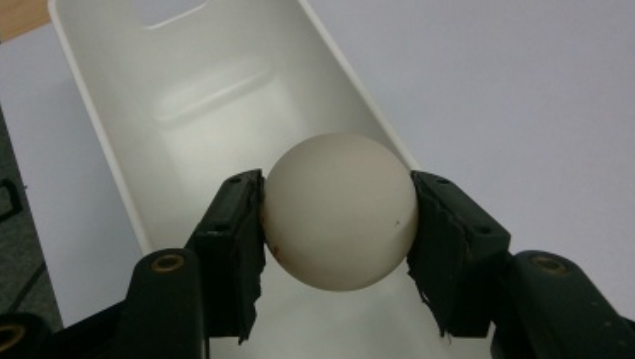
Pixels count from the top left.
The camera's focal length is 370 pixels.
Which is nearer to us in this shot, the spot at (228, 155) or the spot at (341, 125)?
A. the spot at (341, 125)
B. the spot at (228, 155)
A.
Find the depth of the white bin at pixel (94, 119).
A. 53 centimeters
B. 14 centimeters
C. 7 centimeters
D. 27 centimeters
B.
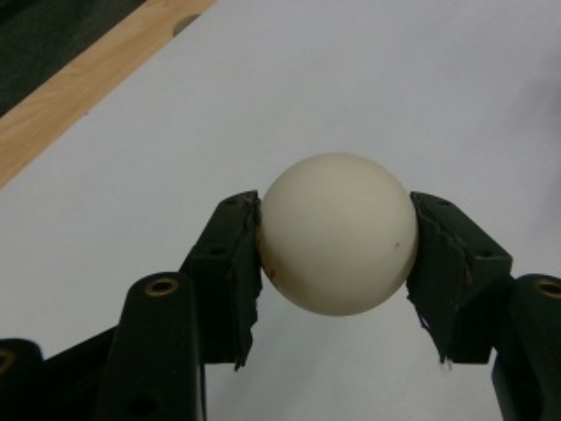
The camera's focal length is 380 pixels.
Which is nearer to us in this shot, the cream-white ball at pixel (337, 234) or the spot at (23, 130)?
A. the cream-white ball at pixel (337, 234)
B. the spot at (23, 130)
A.
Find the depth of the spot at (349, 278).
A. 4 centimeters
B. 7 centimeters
B.
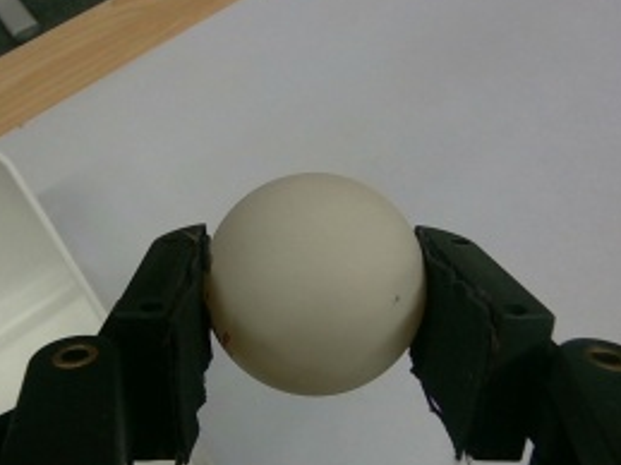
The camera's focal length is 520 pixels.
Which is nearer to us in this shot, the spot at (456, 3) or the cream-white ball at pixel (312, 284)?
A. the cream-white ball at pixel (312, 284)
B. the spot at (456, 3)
A.
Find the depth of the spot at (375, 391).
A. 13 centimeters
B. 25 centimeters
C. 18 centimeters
B.
